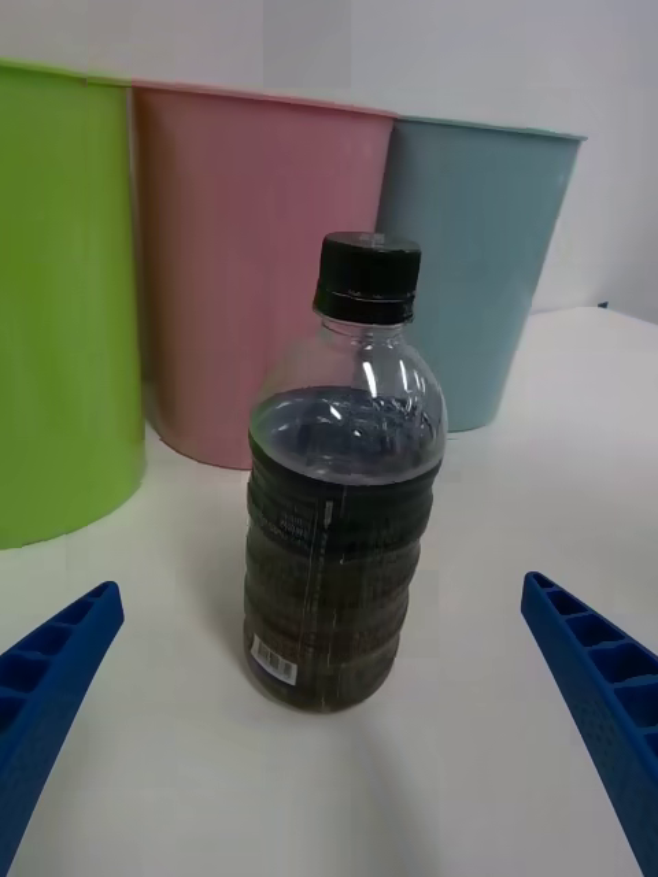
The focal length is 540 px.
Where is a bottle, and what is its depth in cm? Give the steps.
Position in the image: (347, 521)
Endpoints: (251, 451), (432, 493)
Size in pixels = sqrt((432 - 251)^2 + (493 - 451)^2) = 186 px
Physical size ≈ 6.3 cm
Distance = focal length * physical size / size in pixels = 540 * 6.3 / 186 = 18.3 cm
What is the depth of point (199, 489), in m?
0.35
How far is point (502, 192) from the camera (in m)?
0.35
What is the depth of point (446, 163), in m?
0.35
